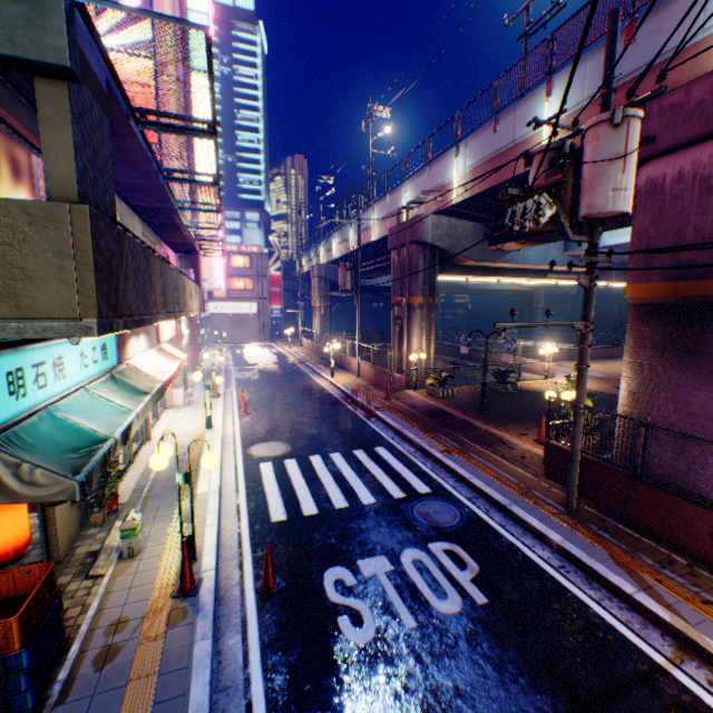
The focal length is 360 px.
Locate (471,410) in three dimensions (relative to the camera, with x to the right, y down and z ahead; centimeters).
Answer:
(492, 231, 1523)

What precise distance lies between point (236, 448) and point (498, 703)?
31.7ft

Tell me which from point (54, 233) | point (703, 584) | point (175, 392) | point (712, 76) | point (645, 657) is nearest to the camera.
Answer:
point (54, 233)

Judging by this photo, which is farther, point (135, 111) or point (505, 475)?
point (505, 475)

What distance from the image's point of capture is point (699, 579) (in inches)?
235

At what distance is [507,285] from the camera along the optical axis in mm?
47281

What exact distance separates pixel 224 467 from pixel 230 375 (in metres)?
15.0

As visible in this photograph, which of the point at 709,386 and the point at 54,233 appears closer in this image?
the point at 54,233

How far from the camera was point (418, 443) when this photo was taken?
39.3ft

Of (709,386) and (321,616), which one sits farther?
(709,386)

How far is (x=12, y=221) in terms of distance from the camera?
314 centimetres

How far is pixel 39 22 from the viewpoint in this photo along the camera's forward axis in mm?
2971

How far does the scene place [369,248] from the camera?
29172 mm

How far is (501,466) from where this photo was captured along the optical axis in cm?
1025

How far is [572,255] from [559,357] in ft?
35.5

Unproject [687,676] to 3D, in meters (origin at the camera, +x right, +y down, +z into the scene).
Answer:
(4.28, 4.13, 4.60)

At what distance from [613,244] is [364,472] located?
1808 centimetres

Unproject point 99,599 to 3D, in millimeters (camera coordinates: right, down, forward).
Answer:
(-3962, 3755, 5500)

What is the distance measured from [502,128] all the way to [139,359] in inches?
582

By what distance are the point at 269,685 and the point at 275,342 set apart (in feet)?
148

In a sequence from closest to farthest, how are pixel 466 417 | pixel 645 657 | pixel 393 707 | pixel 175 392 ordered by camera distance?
pixel 393 707, pixel 645 657, pixel 466 417, pixel 175 392

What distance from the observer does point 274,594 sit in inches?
232

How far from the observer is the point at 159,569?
6.12 meters
